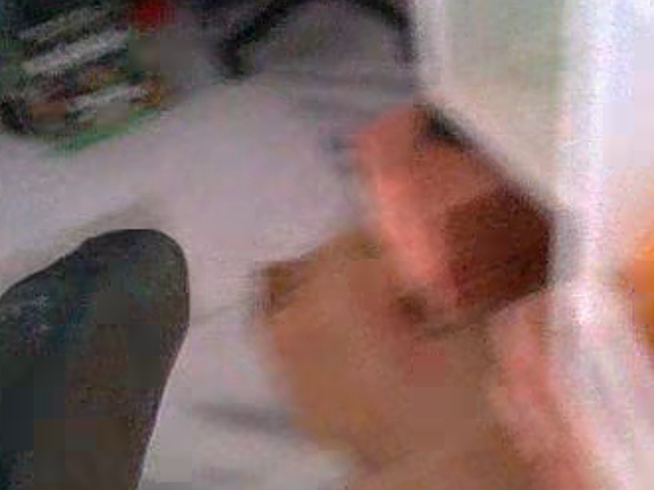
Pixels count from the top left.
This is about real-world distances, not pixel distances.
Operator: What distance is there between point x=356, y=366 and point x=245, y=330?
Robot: Approx. 16.5 centimeters.
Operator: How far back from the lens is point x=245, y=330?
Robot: Approx. 103.1 centimeters.
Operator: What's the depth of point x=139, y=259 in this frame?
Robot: Approx. 8.7 centimeters.
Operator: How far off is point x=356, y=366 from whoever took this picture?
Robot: Approx. 94.9 centimeters.
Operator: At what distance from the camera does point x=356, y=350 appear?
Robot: Approx. 96.4 centimeters.
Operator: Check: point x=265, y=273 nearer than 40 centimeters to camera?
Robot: Nope.
